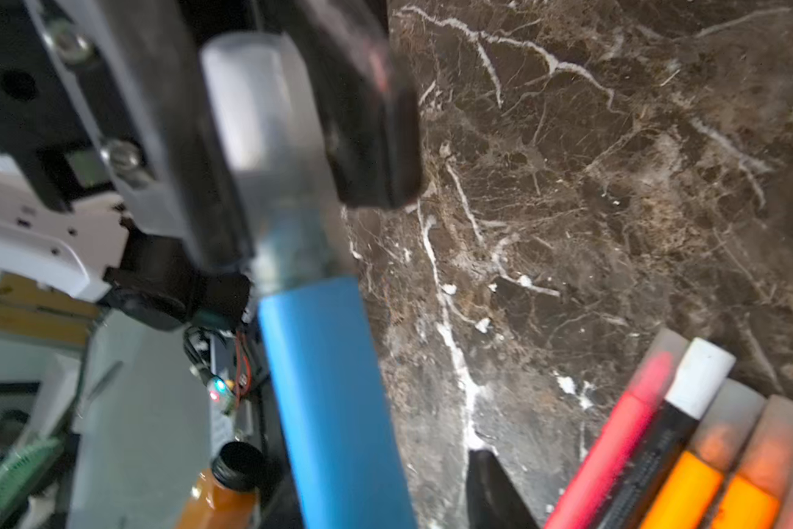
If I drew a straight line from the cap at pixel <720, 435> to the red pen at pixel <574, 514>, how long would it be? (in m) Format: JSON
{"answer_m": 0.074}
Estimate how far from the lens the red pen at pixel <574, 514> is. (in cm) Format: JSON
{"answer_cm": 20.1}
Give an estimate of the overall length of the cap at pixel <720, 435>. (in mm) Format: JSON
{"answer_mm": 35}
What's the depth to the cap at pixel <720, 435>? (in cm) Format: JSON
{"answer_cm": 17.7}
